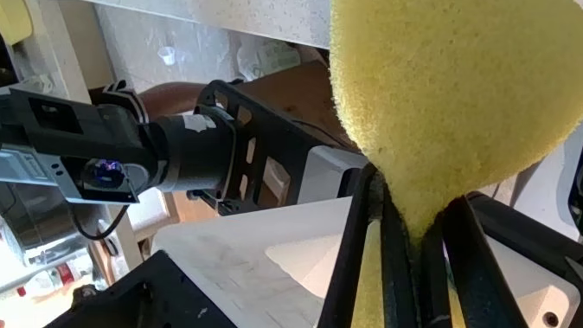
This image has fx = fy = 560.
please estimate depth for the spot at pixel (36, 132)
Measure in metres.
Close to 0.490 metres.

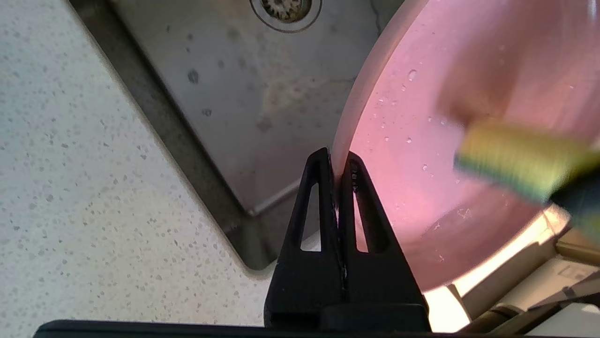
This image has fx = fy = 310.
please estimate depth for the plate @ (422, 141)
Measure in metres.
Close to 0.163 metres.

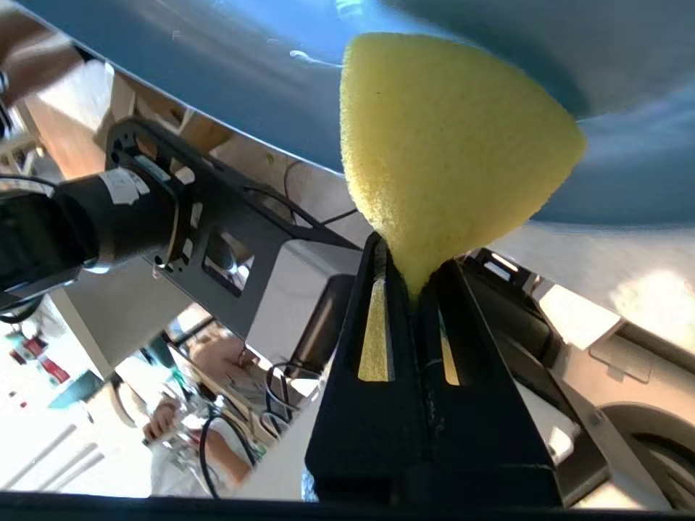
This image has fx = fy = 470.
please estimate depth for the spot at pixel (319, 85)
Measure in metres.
Close to 0.263 metres.

